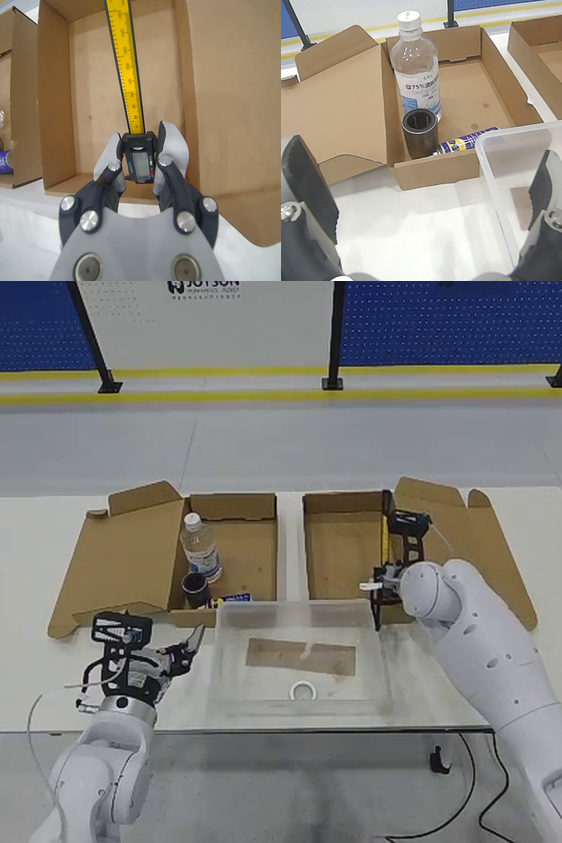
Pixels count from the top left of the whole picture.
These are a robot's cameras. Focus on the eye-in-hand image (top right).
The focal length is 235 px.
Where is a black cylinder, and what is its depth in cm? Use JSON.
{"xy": [420, 132], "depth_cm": 31.6}
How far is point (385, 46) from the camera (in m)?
0.495
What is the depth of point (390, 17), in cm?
228.6
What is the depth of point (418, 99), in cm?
35.2
